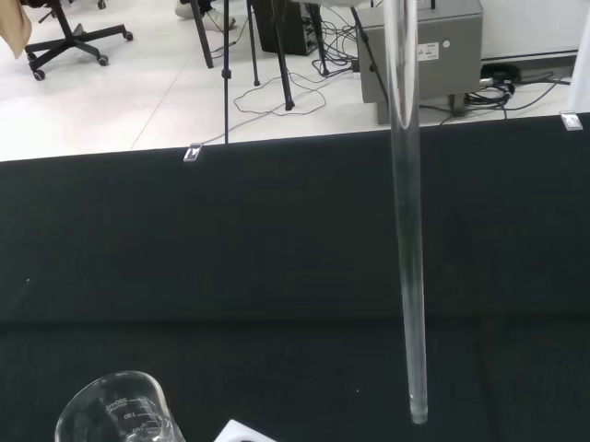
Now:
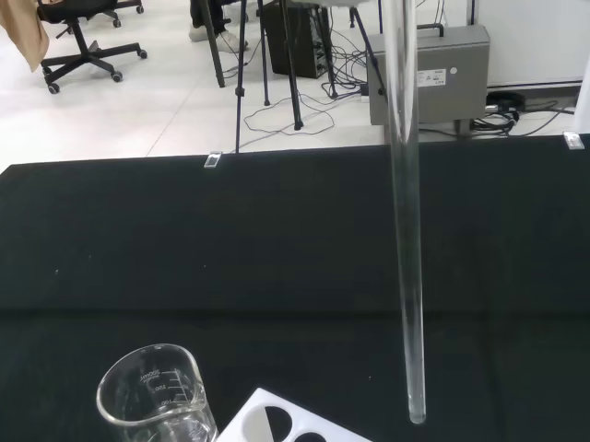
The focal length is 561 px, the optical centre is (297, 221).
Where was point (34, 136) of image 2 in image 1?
[20, 125]
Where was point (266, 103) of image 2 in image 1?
[256, 83]
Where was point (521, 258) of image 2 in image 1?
[518, 252]
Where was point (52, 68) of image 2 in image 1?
[36, 54]
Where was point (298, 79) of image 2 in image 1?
[287, 57]
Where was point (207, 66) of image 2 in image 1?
[195, 46]
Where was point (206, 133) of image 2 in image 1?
[195, 117]
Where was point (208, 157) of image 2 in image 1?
[188, 149]
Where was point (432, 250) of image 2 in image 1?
[424, 246]
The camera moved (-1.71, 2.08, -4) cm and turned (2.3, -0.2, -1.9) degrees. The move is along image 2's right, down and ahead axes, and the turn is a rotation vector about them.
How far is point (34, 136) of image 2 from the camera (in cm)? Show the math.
Same point in image 1: (20, 125)
Lens distortion: small
Corrected for the turn = (20, 125) rotated by (-2.3, 0.2, 1.9) degrees = (27, 139)
Disparity in x = 27 - 34 = -7 px, too small to triangulate
Estimated depth: about 298.4 cm
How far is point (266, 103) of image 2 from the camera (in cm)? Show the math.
Same point in image 1: (256, 83)
Lens distortion: small
Corrected for the turn = (256, 83) rotated by (-2.3, 0.2, 1.9) degrees = (263, 105)
Disparity in x = 263 - 266 = -3 px, too small to triangulate
Estimated depth: about 294.6 cm
